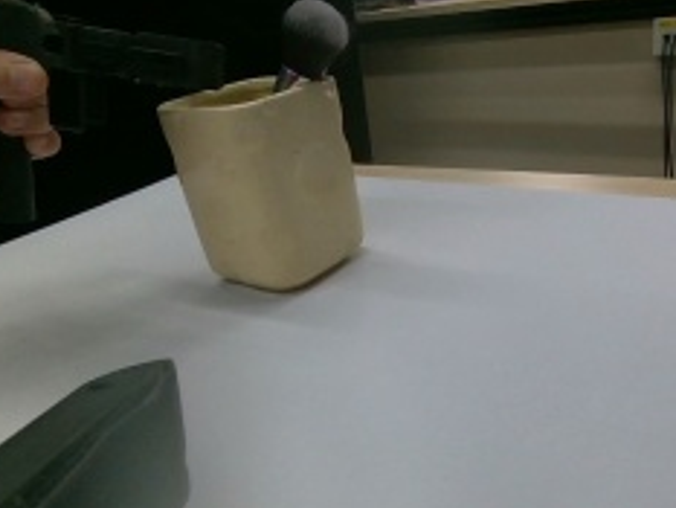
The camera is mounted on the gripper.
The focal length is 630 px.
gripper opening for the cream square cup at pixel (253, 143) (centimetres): 9.6
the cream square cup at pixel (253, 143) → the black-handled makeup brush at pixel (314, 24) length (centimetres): 7.1
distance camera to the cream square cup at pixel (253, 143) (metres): 0.325
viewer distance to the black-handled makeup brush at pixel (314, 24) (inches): 13.0
